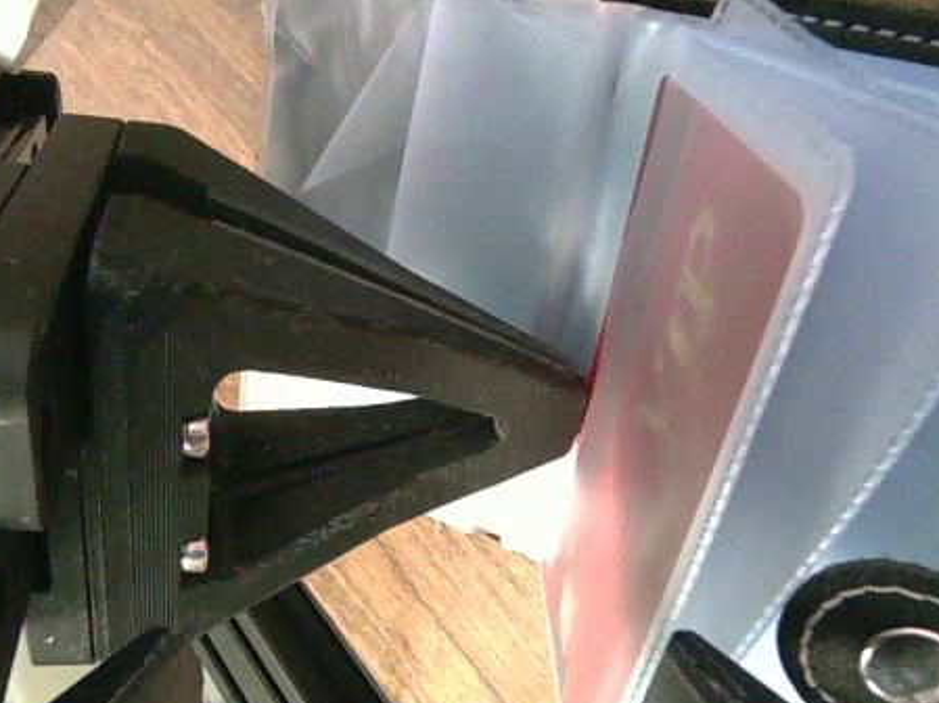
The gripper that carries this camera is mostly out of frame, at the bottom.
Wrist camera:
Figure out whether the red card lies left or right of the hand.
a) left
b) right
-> b
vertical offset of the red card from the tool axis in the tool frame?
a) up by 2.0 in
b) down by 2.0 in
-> a
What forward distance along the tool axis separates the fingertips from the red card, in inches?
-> 0.5 in
